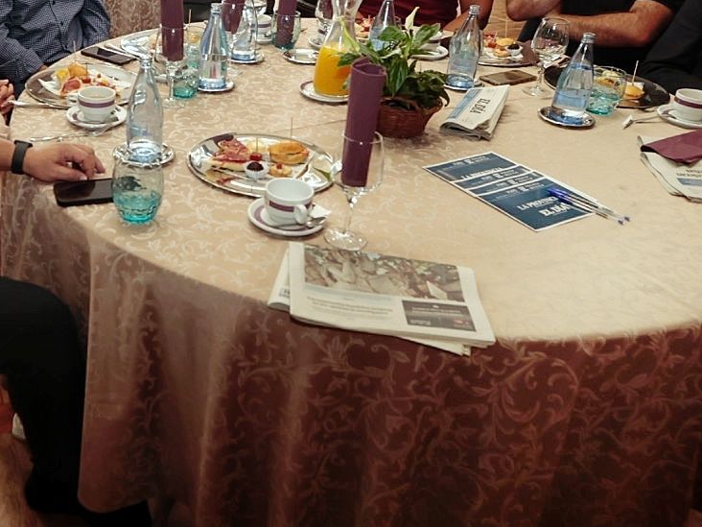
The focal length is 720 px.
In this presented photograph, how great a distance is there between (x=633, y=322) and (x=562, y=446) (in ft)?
0.72

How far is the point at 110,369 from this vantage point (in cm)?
120

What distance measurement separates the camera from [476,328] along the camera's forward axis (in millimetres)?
1084

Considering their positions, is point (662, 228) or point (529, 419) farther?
point (662, 228)

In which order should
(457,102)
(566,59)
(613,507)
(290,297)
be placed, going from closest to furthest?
(290,297), (613,507), (457,102), (566,59)

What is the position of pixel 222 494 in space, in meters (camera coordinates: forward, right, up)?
(1.27, -0.23, -0.41)

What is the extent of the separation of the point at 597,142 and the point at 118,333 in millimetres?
1229

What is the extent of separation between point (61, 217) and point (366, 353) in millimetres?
613

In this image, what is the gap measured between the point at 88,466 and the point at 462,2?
253 centimetres

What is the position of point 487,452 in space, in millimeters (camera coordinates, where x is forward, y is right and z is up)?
(1159, 188, -277)

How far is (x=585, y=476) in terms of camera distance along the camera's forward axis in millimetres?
1305

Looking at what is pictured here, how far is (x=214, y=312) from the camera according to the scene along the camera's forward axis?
110cm

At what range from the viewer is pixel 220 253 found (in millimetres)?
1158

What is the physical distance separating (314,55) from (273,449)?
54.5 inches

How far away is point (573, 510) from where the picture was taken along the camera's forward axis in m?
1.34

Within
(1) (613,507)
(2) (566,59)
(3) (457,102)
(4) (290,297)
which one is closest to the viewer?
(4) (290,297)

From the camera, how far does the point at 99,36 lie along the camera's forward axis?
2.68 meters

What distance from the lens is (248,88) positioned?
1.93 m

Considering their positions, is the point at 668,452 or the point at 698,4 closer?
the point at 668,452

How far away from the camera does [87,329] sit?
4.29ft

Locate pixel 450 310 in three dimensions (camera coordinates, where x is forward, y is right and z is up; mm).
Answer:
(1115, 133, -66)

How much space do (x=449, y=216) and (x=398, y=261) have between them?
0.77 feet

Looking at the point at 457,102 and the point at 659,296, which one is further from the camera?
the point at 457,102
